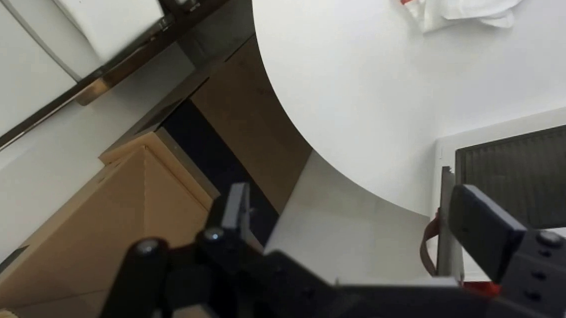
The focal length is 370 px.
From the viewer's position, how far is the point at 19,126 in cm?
120.9

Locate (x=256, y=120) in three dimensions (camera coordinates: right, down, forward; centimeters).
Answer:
(-10.2, -15.0, 140.8)

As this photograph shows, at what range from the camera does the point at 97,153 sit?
1.381 meters

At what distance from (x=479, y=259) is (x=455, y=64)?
57.6 cm

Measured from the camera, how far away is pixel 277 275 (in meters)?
0.091

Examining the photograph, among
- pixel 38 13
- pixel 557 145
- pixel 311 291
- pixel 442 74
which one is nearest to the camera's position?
pixel 311 291

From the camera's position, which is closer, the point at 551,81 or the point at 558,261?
the point at 558,261

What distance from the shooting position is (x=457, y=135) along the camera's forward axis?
0.716 m

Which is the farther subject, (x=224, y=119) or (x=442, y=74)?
(x=224, y=119)

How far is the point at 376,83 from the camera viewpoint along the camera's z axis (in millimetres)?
709

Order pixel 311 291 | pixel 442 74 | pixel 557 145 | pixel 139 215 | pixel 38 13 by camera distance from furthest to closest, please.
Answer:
pixel 38 13
pixel 139 215
pixel 442 74
pixel 557 145
pixel 311 291

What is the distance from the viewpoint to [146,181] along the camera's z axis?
1.134 m

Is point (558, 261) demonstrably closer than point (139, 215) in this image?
Yes

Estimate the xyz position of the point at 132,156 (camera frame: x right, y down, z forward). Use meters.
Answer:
(-0.469, -0.010, 1.134)

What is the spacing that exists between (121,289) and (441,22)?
1.938 feet

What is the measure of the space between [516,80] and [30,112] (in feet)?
4.574

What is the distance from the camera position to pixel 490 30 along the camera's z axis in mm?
579

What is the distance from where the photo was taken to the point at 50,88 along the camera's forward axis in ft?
4.187

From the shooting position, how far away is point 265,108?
58.02 inches

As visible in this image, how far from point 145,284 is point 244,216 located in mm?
48

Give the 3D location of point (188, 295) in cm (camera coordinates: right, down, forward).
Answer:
(-2.9, 4.2, 11.3)

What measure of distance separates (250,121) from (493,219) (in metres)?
1.277

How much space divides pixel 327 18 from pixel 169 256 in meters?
0.635
